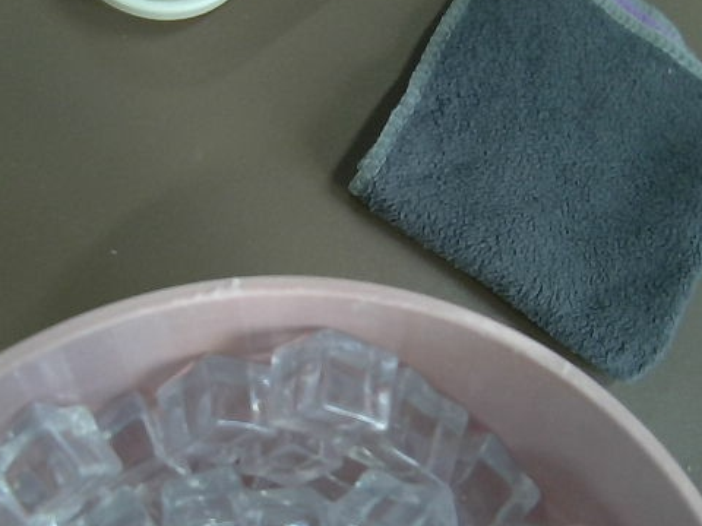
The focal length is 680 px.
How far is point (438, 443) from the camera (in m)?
0.158
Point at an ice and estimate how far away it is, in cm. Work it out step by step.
Location: (35, 477)
Opposite edges: (9, 431), (80, 507)
Apparent size = √((80 − 9)² + (507 − 431)²) = 104 px
Actual size ≈ 2.4 cm
Depth = focal length × actual size / apparent size = 680 × 2.4 / 104 = 15.7 cm
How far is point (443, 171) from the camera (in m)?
0.228
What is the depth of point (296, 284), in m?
0.127
